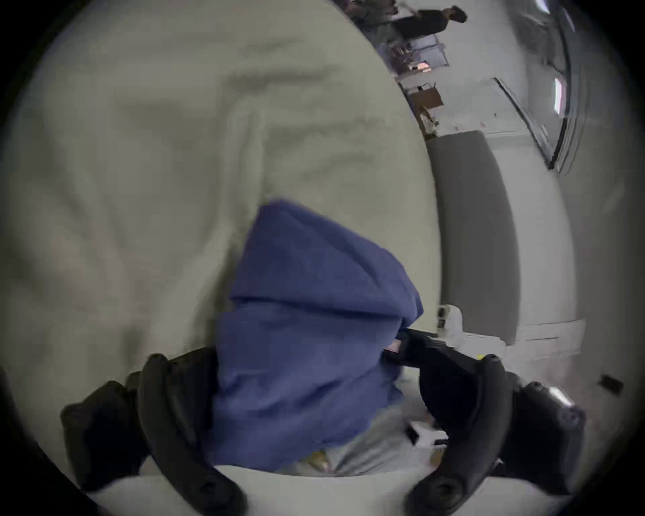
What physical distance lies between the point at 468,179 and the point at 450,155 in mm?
244

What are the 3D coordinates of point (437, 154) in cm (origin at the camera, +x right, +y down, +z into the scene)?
(83.2, -75.7, 109.8)

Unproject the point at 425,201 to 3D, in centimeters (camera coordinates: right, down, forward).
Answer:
(46.5, -26.1, 76.2)

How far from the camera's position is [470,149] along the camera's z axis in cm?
94.3

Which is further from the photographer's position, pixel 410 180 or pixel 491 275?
pixel 491 275

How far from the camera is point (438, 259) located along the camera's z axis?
92.6cm

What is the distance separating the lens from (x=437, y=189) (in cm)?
106.5

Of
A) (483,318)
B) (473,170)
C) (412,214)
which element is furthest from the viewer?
(473,170)

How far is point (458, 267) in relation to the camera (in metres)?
0.896

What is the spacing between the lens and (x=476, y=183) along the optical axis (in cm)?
89.7

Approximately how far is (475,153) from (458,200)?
1.421 feet

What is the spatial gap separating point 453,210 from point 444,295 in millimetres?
521

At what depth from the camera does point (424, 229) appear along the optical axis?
66.9 cm

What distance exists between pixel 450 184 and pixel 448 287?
663 mm

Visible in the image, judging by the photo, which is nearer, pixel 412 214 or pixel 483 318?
pixel 412 214

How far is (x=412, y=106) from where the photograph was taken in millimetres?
3671

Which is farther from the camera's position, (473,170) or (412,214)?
(473,170)

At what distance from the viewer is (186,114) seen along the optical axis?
0.248 ft

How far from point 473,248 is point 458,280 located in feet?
0.676

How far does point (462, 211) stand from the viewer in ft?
3.074

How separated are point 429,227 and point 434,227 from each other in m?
0.166

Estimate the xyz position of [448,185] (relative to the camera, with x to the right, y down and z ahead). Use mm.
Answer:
(821, -481, 1020)

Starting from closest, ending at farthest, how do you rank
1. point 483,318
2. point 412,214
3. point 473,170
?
1. point 412,214
2. point 483,318
3. point 473,170
